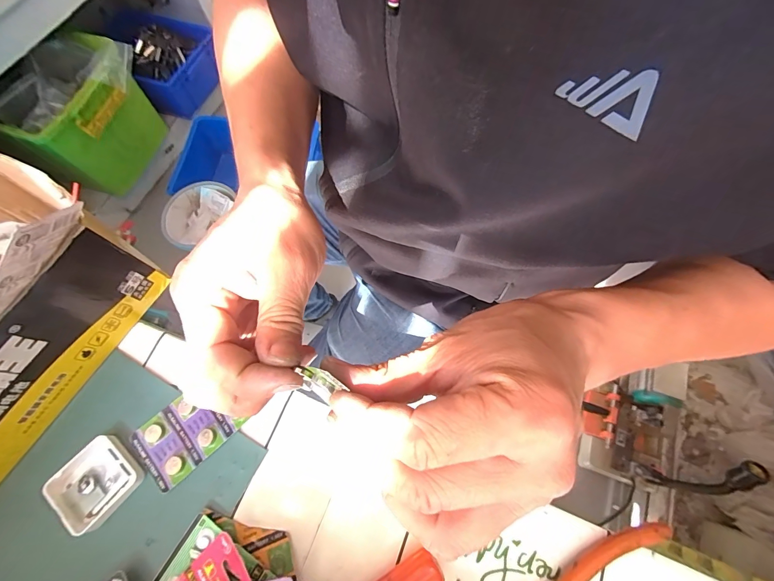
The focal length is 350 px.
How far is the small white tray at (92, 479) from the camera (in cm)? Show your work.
Edges: (58, 517), (129, 453)
Real span ~ 6.5 cm
Span in the image = sqrt((129 - 58)**2 + (517 - 453)**2) = 96 px
Depth = focal length * real span / span in the image = 350 * 6.5 / 96 = 23.7 cm
